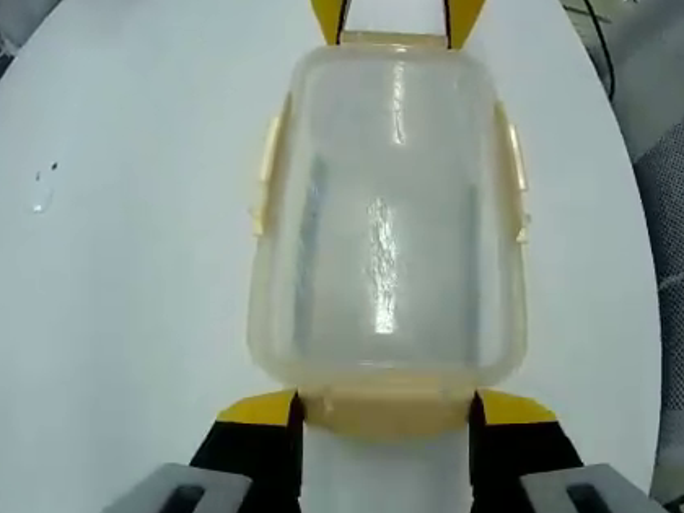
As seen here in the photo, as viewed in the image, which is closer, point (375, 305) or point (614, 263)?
point (375, 305)

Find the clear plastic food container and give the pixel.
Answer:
(388, 220)

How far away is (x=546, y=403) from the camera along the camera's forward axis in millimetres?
173

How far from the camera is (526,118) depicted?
235mm

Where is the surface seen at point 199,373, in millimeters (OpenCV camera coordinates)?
(-95, 76, 204)

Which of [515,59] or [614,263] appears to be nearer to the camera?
[614,263]

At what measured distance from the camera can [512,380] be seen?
18.1cm

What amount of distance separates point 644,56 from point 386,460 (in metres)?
0.43

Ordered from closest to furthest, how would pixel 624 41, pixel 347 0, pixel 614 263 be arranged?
pixel 347 0 < pixel 614 263 < pixel 624 41

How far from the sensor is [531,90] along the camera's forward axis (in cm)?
24.3

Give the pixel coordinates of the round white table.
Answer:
(103,261)

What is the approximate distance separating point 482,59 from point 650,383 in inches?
12.20

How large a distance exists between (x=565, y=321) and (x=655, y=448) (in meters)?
0.14

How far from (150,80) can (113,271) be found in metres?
0.21

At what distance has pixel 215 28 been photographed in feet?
1.02

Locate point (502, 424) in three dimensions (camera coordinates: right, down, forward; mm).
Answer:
(43, 49, 82)

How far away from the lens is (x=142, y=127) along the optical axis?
27.4 cm

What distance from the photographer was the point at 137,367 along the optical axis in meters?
0.21

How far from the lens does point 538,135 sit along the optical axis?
22.8cm
